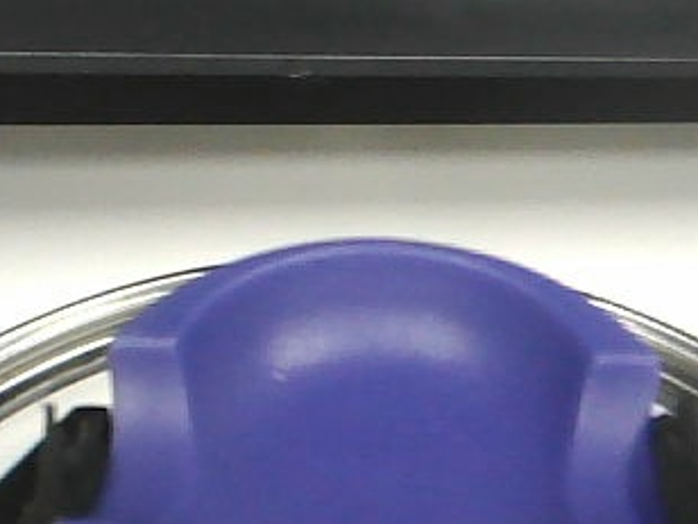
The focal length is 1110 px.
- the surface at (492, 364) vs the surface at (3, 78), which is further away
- the surface at (3, 78)
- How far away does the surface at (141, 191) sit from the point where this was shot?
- 41.0 cm
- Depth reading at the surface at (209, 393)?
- 11.7 cm
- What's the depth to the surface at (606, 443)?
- 11.4 cm
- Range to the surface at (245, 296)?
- 12.3 cm
